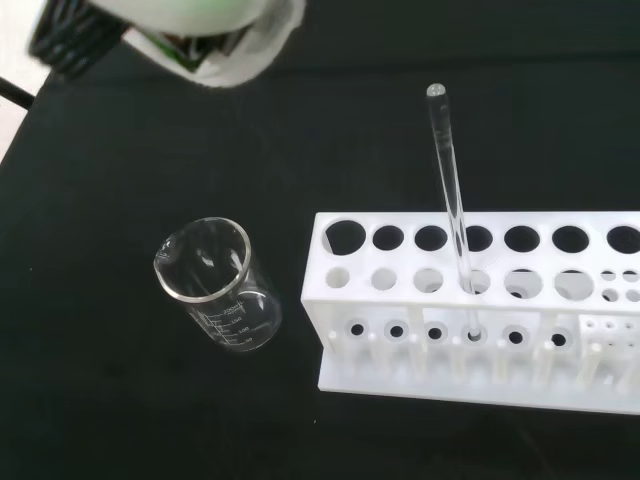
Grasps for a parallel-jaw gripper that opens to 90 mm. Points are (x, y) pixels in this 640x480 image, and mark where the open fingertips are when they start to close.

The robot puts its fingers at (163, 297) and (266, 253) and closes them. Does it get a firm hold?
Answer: Yes

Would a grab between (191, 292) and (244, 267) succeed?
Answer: No

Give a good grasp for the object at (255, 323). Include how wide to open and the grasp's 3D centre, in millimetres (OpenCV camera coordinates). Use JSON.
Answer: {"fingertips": [[164, 313], [268, 244]], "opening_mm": 89, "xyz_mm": [-77, 27, 444]}

